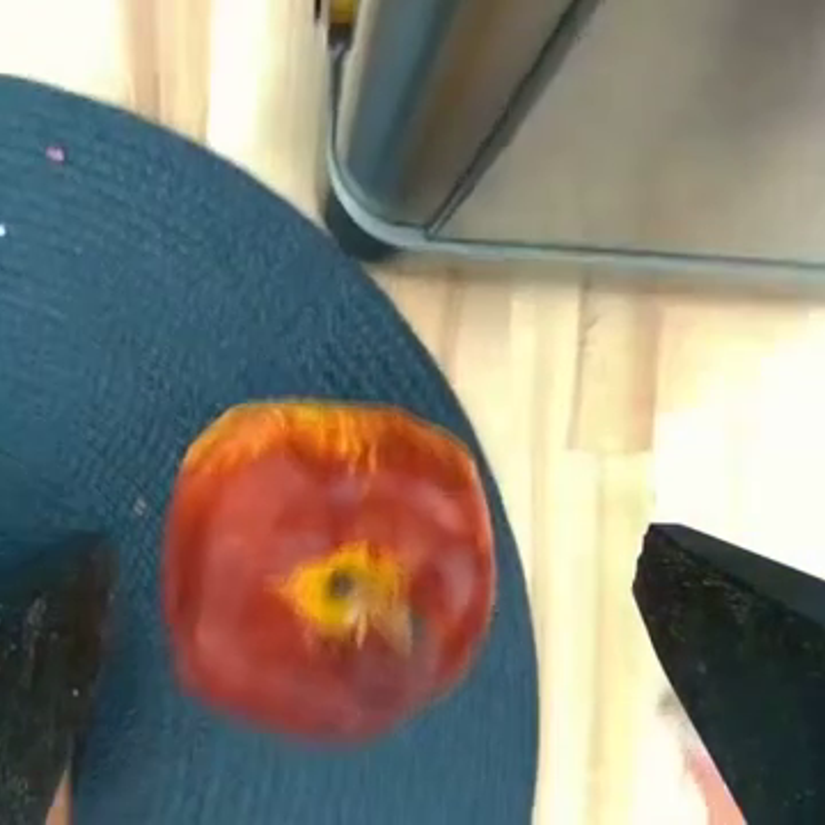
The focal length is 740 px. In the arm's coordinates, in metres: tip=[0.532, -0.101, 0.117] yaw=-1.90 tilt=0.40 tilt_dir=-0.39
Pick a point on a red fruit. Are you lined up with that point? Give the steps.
Red fruit: pixel (333, 574)
Going straight down, the gripper lands at: (363, 517)
Error right in the image ~ -0.006 m
Error up in the image ~ -0.010 m
Image right, in the arm's axes = (cos(yaw), sin(yaw)) = (cos(-1.90), sin(-1.90)) = (-0.323, -0.946)
Image up, in the arm's axes = (-sin(yaw), cos(yaw)) = (0.946, -0.323)
Move = error right * image right + error up * image up = -0.006 * (-0.323, -0.946) + (-0.010) * (0.946, -0.323) = (-0.008, 0.009) m
Goal = tip + move = (0.532, -0.101) + (-0.008, 0.009) = (0.524, -0.092) m
Distance to move = sqrt((-0.008)**2 + 0.009**2) = 0.012 m
Lined up (within 0.02 m)? 0.012 < 0.02, so yes
